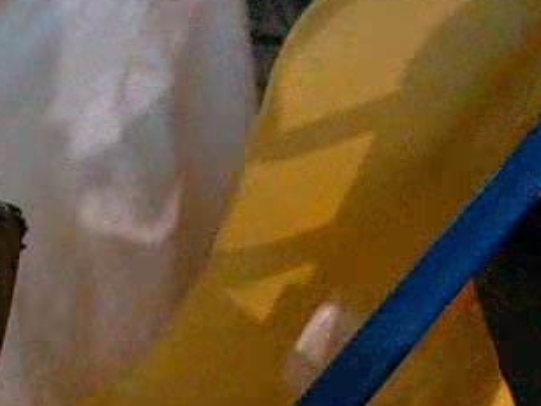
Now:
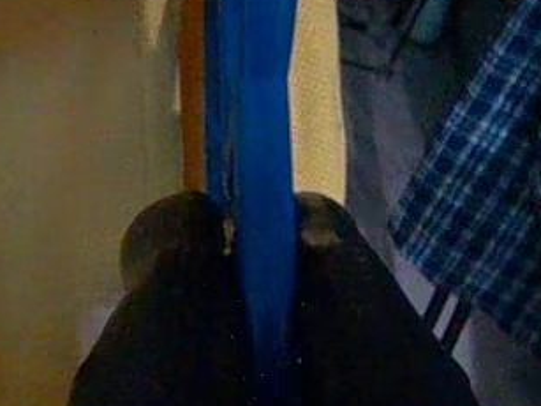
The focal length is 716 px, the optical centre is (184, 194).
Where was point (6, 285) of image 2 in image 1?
out of view
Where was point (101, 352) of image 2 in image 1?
on the gripper
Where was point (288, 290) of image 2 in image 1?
on the gripper
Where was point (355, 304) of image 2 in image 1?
on the gripper
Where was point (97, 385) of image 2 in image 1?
on the gripper
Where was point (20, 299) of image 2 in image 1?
out of view
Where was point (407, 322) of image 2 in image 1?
on the gripper
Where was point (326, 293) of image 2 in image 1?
on the gripper
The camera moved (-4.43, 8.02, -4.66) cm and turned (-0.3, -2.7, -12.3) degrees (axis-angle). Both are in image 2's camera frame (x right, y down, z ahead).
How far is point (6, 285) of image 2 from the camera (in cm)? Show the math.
Same point in image 1: out of view, so can't triangulate
Depth by eye ≈ 17.3 cm
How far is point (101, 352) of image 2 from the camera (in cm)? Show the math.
Same point in image 1: it moves with the camera, so can't triangulate
Depth by eye ≈ 6.6 cm
